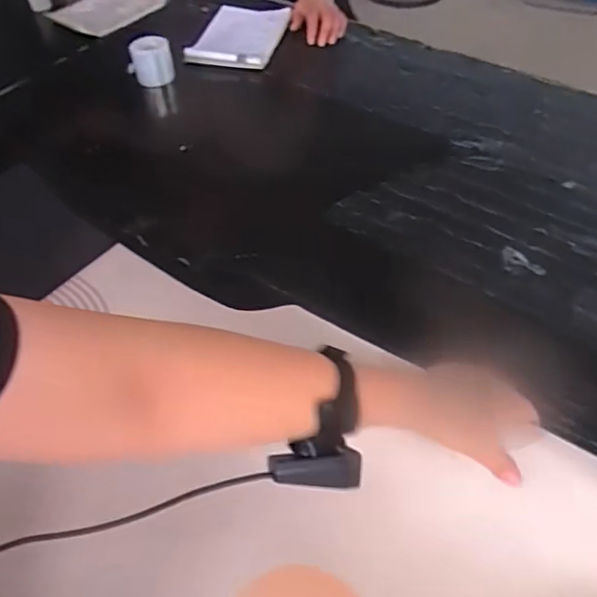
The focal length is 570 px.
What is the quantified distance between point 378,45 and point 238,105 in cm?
29.1

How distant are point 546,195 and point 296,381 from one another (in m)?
0.592

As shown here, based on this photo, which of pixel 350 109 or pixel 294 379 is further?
pixel 350 109

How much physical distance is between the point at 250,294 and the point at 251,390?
350 mm

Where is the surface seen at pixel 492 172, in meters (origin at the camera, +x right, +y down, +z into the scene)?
(0.292, -0.189, 0.862)

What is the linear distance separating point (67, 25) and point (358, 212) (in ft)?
2.748

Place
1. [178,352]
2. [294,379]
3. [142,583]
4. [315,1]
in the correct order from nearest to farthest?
[178,352], [294,379], [142,583], [315,1]

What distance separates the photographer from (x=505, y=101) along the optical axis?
96.1 centimetres

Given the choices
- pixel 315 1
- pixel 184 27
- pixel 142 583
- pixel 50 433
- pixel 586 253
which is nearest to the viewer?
pixel 50 433

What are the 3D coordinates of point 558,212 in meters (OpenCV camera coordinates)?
(0.363, -0.120, 0.798)

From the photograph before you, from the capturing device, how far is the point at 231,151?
1.191 meters

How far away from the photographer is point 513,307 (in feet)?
2.276

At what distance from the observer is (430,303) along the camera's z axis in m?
0.704

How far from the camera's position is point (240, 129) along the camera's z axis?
1146mm

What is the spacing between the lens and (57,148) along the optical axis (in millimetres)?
1285

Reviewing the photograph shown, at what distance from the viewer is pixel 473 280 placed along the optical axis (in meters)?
0.728

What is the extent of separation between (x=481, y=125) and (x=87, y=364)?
0.799 m

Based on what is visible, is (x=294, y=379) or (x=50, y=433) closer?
(x=50, y=433)

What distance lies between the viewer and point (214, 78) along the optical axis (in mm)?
1099

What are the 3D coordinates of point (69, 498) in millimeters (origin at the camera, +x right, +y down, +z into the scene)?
(-203, 177, 506)

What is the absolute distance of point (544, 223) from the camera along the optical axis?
78.3 cm

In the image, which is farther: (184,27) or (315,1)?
(184,27)

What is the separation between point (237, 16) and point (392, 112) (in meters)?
0.458
